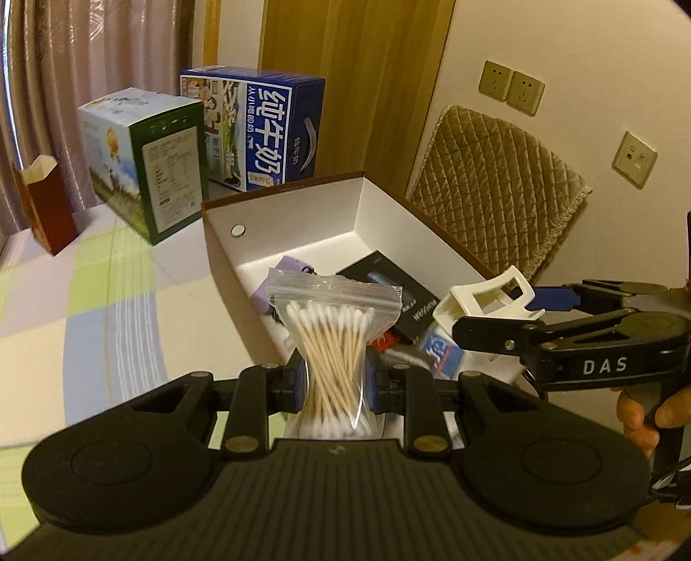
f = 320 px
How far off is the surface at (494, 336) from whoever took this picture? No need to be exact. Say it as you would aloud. Fifteen centimetres
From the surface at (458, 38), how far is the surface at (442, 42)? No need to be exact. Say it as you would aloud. Four centimetres
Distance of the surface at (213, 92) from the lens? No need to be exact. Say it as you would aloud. Forty-six centimetres
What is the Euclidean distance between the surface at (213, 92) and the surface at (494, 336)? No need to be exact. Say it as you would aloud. Fifty-five centimetres
